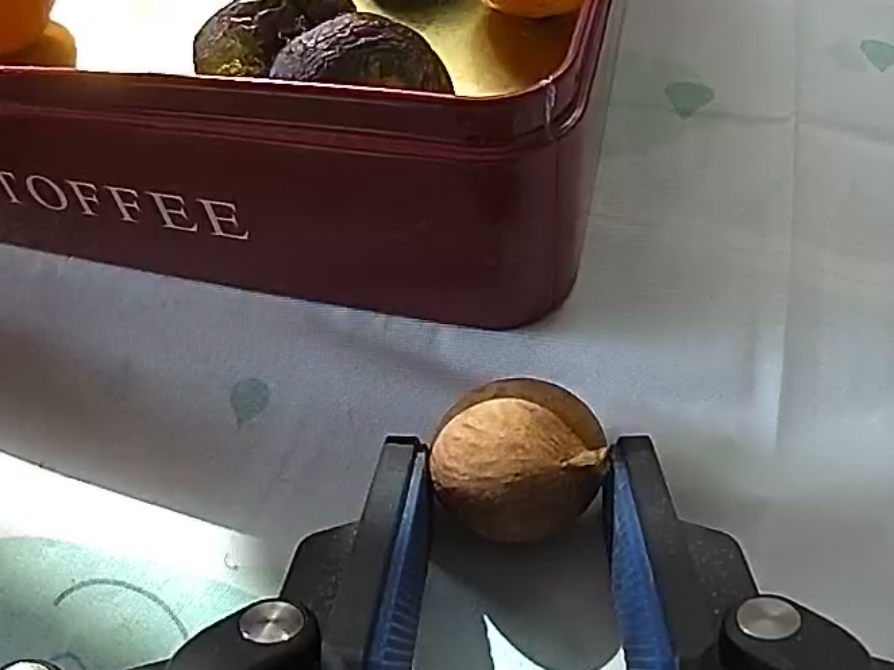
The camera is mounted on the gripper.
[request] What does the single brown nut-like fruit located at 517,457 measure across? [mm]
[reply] 24 millimeters.
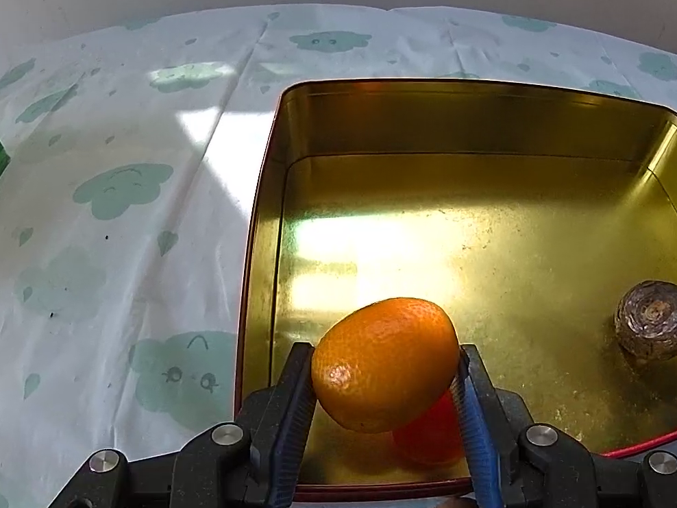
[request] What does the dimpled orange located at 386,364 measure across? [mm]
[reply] 39 millimeters.
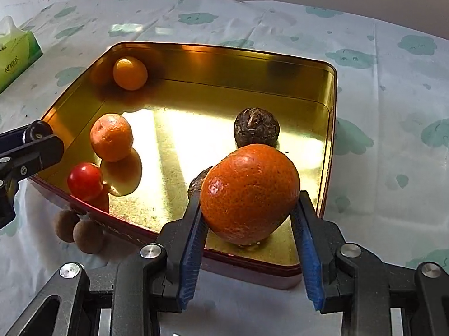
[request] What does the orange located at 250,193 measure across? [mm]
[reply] 39 millimeters.
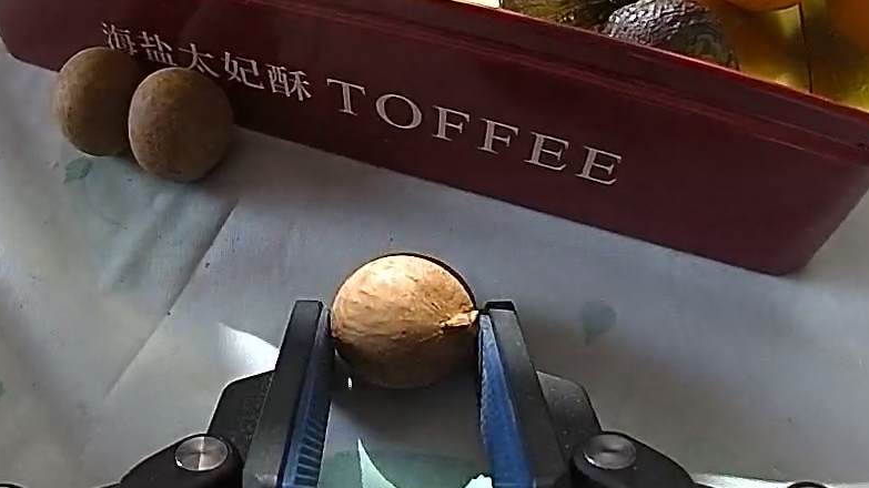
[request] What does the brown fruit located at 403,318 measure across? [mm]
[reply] 24 millimeters.
